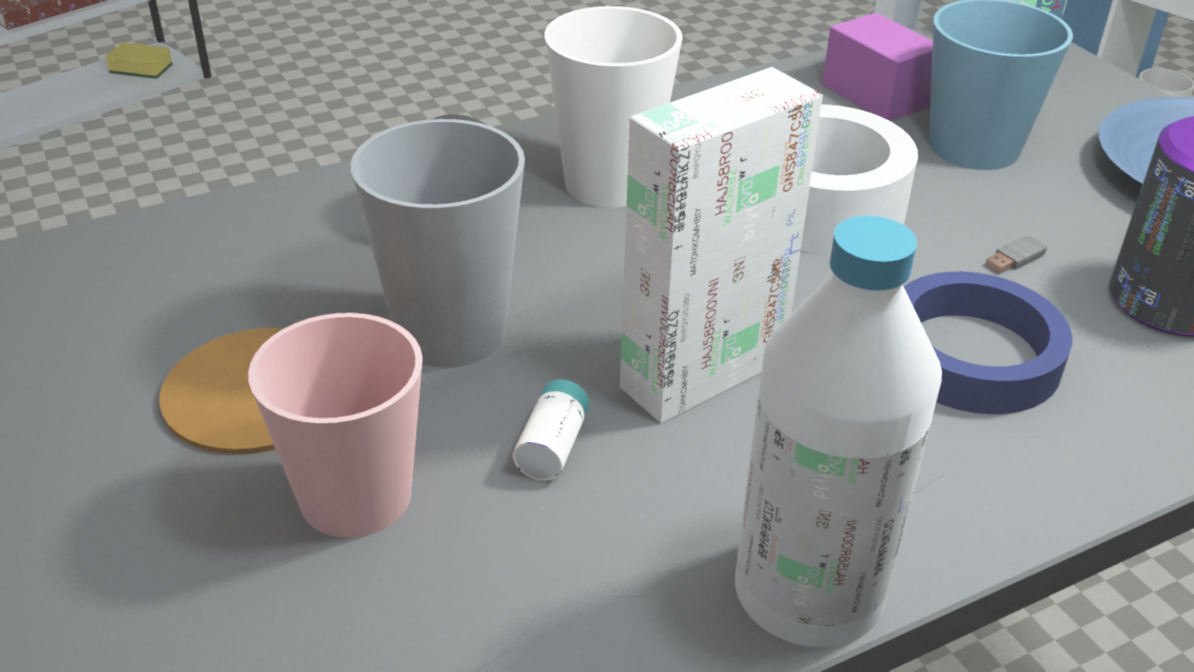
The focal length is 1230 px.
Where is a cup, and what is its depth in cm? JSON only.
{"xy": [443, 244], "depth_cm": 62.7}
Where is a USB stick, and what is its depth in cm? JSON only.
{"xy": [1016, 254], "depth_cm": 77.6}
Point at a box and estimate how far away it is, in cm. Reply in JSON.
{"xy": [713, 235], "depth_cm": 60.1}
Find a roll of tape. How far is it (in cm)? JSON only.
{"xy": [1009, 314], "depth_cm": 72.3}
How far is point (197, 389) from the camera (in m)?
0.668
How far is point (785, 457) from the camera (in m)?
0.489
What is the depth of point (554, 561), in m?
0.582
